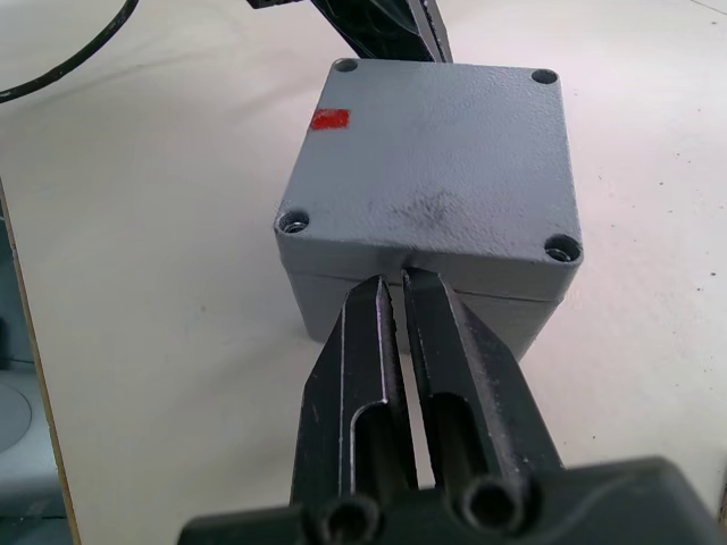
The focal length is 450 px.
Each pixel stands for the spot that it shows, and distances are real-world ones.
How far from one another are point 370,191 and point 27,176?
0.517ft

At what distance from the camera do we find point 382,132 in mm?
117

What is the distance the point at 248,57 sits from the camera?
0.231 metres

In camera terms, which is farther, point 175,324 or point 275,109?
point 275,109

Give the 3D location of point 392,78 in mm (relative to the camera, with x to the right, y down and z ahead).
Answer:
(8, -56, 129)

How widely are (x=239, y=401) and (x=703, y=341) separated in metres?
0.153

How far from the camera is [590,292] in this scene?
0.157m

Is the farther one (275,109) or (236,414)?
(275,109)

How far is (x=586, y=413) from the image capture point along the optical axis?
132mm

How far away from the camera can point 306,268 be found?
107 mm

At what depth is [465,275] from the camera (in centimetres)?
9.9

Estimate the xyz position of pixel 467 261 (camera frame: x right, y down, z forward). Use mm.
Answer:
(22, -2, 96)

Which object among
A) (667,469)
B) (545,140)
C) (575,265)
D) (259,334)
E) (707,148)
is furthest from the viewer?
(707,148)

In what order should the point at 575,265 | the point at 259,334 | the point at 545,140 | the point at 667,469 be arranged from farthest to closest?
the point at 259,334
the point at 545,140
the point at 575,265
the point at 667,469

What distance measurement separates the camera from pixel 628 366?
0.141m

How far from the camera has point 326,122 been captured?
121mm

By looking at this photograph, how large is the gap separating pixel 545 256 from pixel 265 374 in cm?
8.7

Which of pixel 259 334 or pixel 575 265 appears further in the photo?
pixel 259 334

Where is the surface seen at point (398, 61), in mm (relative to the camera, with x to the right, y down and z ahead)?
(10, -63, 134)

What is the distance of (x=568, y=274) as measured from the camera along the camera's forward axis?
92mm

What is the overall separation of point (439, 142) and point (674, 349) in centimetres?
10.7

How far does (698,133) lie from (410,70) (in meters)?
0.171

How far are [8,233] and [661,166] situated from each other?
0.270m
